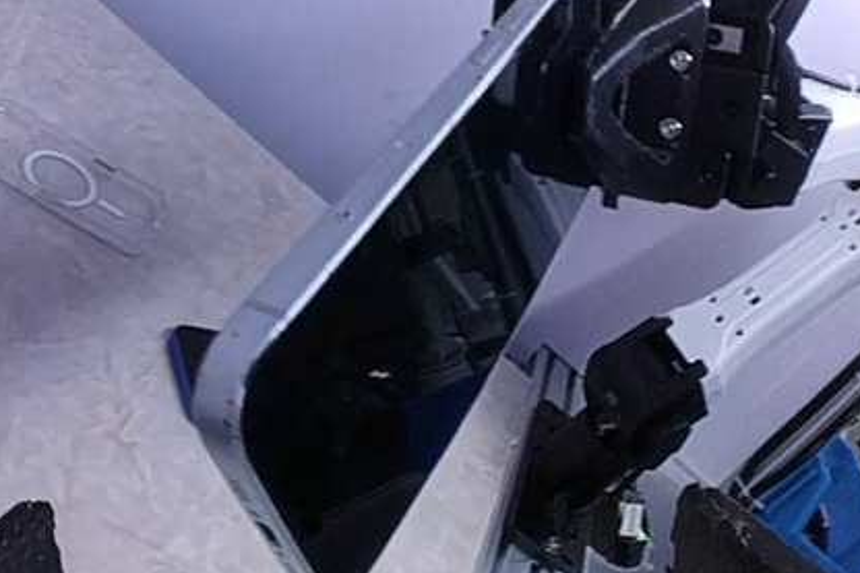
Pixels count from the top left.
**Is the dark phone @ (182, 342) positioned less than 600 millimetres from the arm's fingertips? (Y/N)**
Y

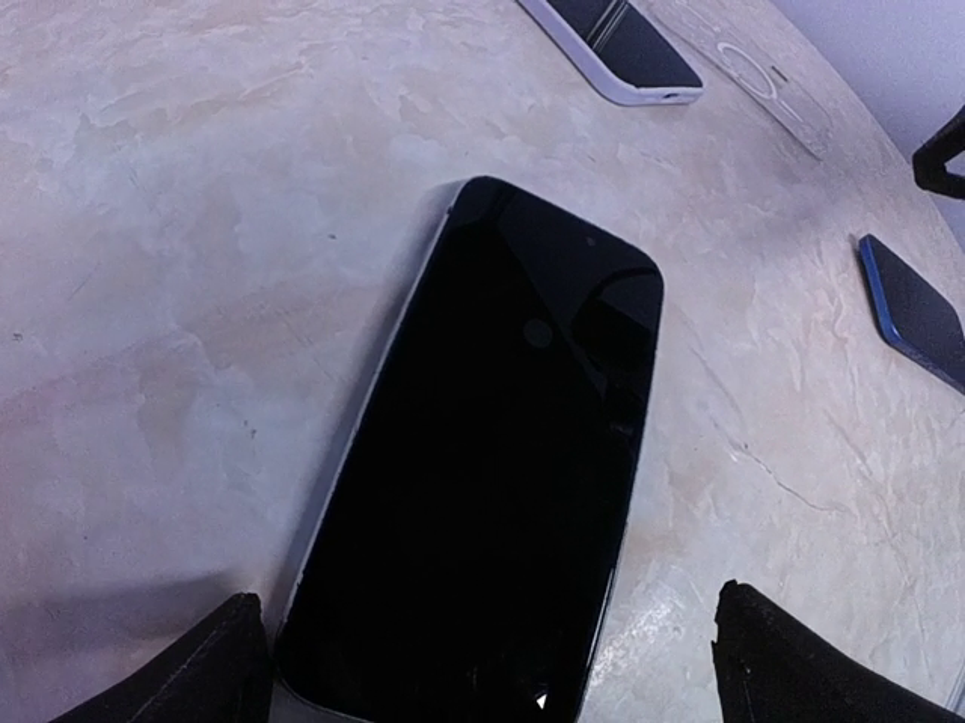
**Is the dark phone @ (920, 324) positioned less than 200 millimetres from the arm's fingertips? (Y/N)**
N

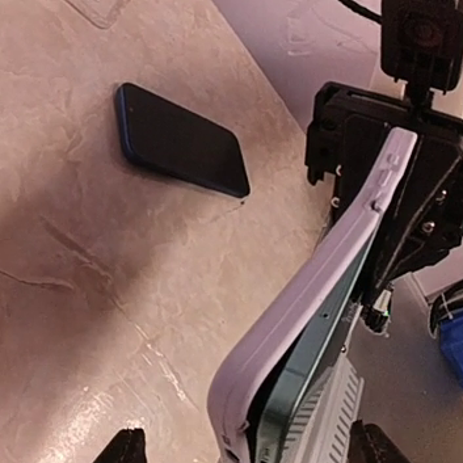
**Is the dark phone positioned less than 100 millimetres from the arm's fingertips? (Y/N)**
N

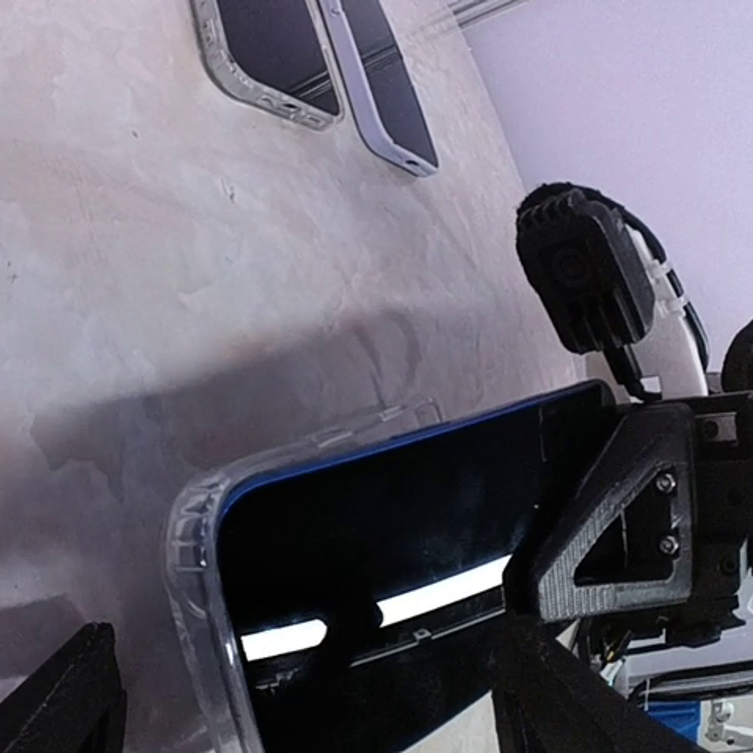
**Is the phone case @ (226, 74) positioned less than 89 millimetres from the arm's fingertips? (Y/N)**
N

